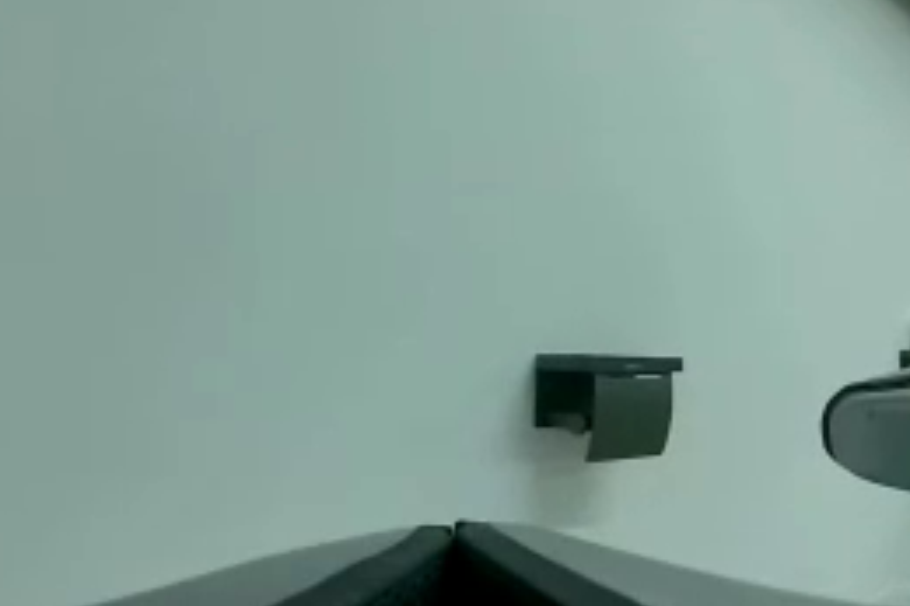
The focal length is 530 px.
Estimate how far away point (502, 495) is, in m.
0.685
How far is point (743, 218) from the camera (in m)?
0.997
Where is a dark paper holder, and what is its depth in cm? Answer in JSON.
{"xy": [610, 397], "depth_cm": 65.2}
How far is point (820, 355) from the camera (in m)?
1.043
